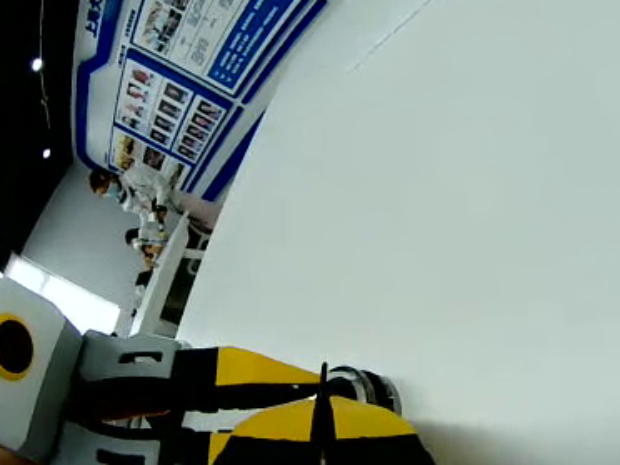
Say the depth of point (182, 129).
Its depth is about 3.03 metres.
Work out whether point (264, 69) or point (377, 80) is the more distant one.
I'd go with point (264, 69).
I wonder if point (480, 137) is further away from the camera than point (74, 75).
No.
which one closer to camera, point (374, 219) or point (44, 112)?
Point (374, 219) is closest.
Checking: how far is point (377, 80) from point (74, 75)?
Roughly 3.57 metres in a straight line.
